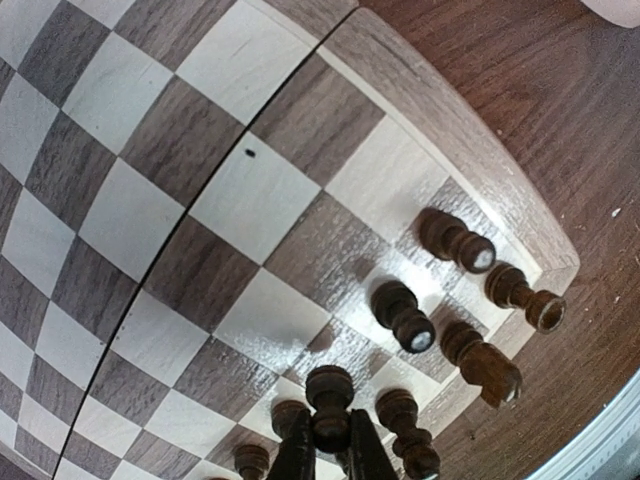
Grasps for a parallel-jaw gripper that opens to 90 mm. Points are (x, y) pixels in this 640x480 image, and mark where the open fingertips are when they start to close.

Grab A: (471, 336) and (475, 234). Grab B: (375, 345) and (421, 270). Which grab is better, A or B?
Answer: B

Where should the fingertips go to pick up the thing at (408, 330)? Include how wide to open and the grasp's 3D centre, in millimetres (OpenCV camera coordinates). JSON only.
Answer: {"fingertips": [[338, 289], [444, 325]], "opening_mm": 42, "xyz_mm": [22, 20, 108]}

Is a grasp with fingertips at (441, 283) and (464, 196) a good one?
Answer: Yes

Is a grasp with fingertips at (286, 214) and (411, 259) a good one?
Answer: No

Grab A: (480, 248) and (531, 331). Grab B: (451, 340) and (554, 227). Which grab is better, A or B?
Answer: A

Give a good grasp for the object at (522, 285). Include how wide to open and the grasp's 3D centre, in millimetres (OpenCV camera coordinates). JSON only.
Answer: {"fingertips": [[489, 234], [524, 339]], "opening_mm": 53, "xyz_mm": [68, 16, 113]}

